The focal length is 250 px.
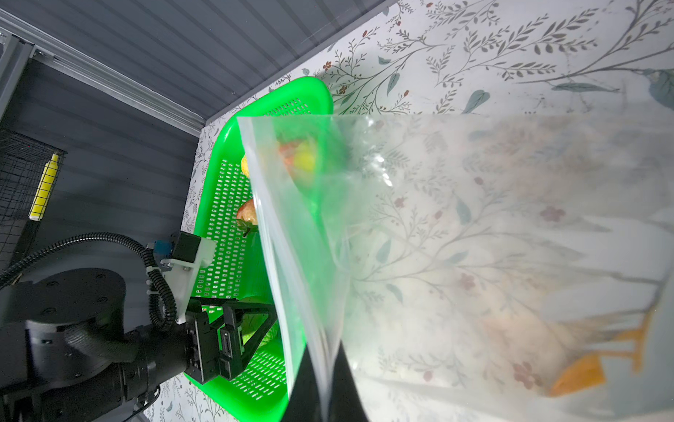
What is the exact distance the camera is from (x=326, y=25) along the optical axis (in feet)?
1.536

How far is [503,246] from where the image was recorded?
0.236 m

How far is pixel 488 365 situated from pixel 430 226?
0.125 m

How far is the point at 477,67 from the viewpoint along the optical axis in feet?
0.937

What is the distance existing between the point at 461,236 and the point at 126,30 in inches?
28.28

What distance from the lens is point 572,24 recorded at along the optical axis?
0.793 feet

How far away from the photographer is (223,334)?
0.834ft

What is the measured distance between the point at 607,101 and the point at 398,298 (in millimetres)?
247

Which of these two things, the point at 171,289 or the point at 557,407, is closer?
the point at 557,407

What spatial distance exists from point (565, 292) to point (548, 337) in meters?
0.036

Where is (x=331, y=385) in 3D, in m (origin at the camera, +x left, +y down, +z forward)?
(0.002, 0.045, 0.070)

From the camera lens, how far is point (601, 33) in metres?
0.228

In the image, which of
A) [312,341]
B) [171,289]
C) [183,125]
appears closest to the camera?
[312,341]

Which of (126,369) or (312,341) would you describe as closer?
(312,341)

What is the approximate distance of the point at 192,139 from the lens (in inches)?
29.95

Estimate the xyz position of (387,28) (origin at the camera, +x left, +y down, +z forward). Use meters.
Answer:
(-0.077, -0.265, 0.379)

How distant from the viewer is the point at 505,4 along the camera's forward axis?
0.925ft
